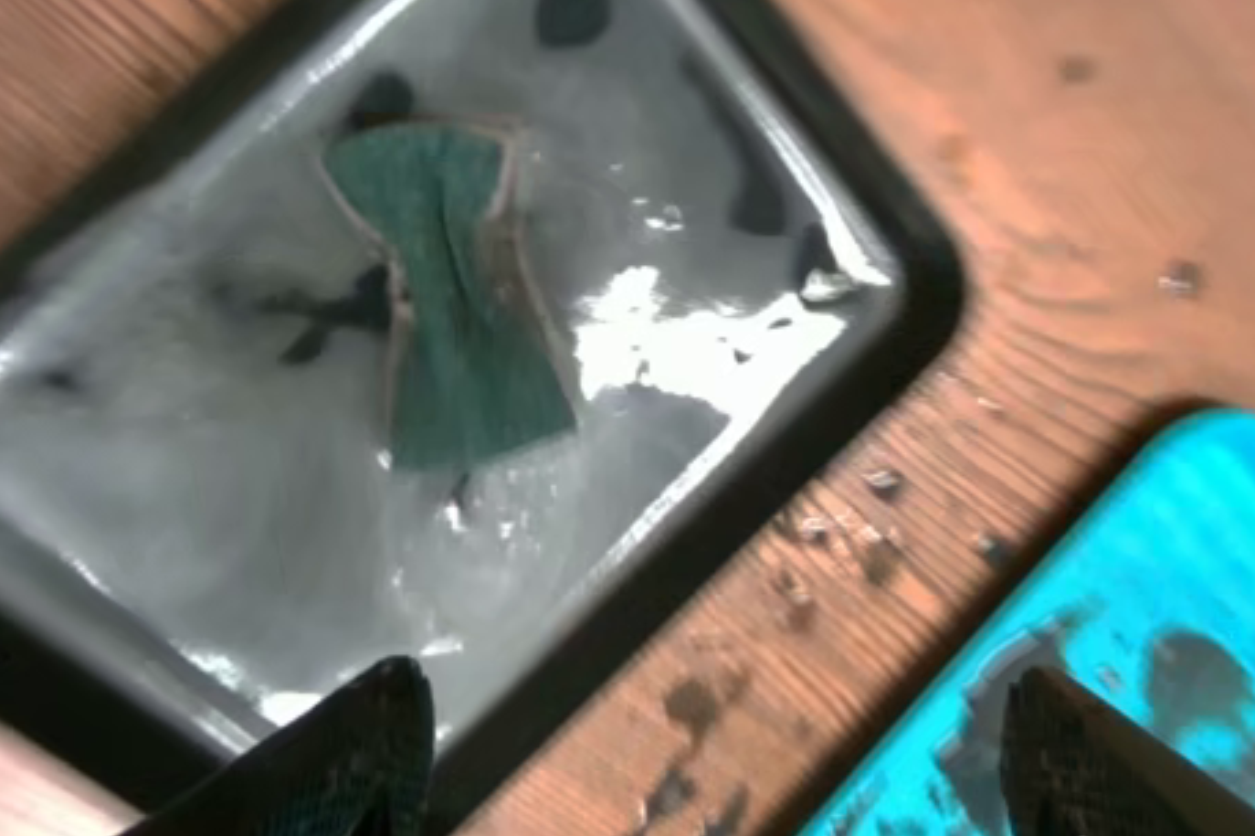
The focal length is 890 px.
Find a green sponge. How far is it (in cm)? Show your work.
Pixel: (420, 171)
Opposite edges: (410, 122), (487, 459)
Span in pixels = √((487 - 410)² + (459 - 122)²) = 346 px
Real span ≈ 8.9 cm
Distance = focal length × real span / span in pixels = 890 × 8.9 / 346 = 22.9 cm
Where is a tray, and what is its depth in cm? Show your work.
Pixel: (146, 552)
Opposite edges: (16, 726), (794, 38)
Span in pixels = √((794 - 16)² + (726 - 38)²) = 1039 px
Real span ≈ 27.2 cm
Distance = focal length × real span / span in pixels = 890 × 27.2 / 1039 = 23.3 cm
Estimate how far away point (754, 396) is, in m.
0.29
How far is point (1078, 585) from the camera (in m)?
0.34
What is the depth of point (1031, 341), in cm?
31.7
